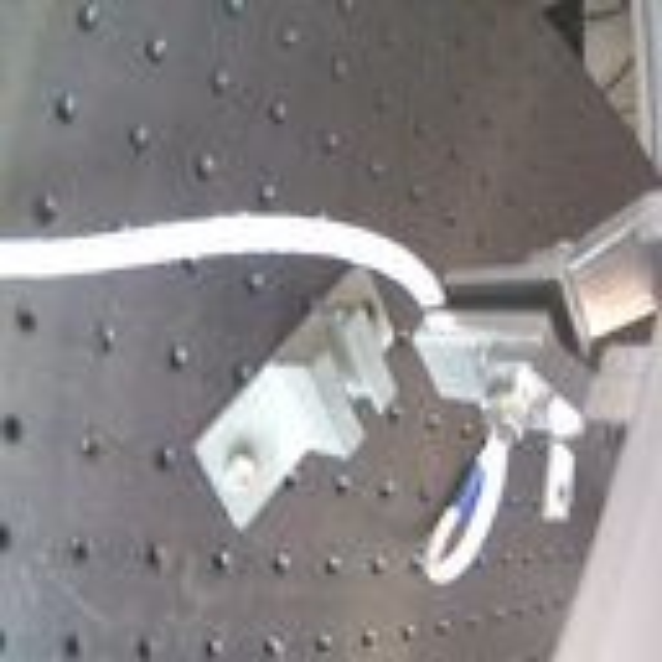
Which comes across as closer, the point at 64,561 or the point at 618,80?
the point at 64,561

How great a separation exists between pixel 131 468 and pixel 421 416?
0.129m

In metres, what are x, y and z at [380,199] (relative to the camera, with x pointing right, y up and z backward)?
(0.022, 0.043, -0.227)

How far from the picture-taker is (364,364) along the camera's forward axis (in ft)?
0.612

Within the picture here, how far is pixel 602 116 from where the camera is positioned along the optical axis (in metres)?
0.370

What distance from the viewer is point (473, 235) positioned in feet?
0.870

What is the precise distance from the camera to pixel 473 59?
0.887 feet

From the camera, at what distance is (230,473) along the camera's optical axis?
0.179m

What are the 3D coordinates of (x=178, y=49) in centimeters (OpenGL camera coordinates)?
(-5.1, 7.3, -17.3)

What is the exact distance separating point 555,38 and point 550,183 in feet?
0.271

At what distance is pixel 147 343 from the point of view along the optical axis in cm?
16.7

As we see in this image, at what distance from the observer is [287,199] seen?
0.654ft

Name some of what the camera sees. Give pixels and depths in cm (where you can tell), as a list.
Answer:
- fixture (297, 400): 18.8 cm
- cable (183, 250)

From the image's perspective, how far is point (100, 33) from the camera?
0.515ft

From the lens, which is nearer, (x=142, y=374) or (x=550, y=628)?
(x=142, y=374)

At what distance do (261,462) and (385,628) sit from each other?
8.9 centimetres

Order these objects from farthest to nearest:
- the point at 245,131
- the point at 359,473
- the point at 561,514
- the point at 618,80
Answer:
the point at 618,80
the point at 561,514
the point at 359,473
the point at 245,131
